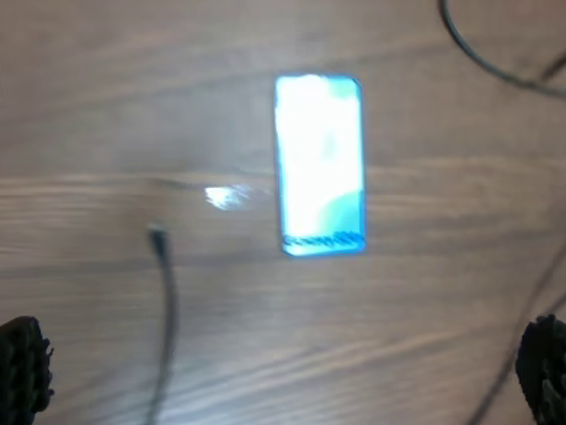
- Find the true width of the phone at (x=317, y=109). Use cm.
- 7.7 cm.
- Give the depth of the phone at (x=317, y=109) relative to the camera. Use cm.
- 42.0 cm.
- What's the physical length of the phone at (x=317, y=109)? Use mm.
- 161 mm.
